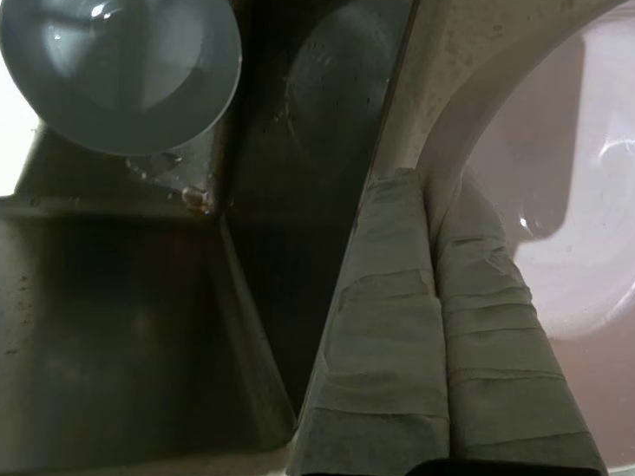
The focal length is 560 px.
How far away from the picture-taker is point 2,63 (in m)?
0.349

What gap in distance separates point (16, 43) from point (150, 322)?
0.178 m

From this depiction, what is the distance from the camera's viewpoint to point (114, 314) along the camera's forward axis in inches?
13.64

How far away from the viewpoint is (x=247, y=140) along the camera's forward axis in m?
0.385

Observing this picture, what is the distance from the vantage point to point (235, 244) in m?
0.392

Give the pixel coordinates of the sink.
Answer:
(72, 327)

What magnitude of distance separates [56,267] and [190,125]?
4.75 inches

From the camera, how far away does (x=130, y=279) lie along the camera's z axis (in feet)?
1.200

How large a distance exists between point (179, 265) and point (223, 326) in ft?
0.198

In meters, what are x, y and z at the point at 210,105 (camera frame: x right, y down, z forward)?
(-0.067, -0.085, 0.361)

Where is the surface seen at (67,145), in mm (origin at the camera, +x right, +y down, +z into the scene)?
(-162, -61, 379)

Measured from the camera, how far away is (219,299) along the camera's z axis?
0.368 m

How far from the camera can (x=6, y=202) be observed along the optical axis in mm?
382

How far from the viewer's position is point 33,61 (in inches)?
13.35
